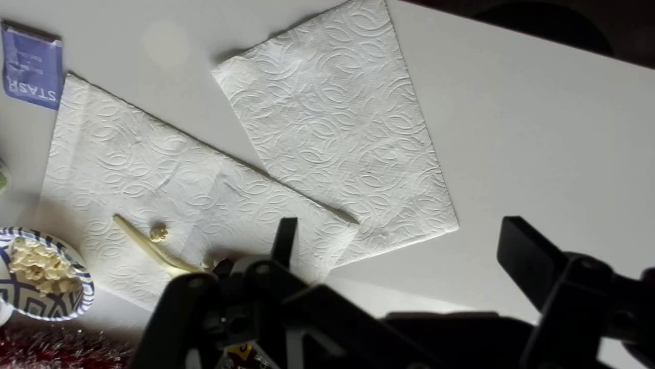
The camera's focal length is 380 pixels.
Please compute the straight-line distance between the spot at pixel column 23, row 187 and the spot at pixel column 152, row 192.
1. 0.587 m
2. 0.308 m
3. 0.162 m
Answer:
3
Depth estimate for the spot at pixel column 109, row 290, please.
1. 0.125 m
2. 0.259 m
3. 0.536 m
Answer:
3
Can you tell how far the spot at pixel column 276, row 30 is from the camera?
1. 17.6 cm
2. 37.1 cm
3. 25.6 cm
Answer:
2
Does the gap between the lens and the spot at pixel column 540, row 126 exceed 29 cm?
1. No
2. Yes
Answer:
2
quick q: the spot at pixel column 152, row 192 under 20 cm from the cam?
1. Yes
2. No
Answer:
2
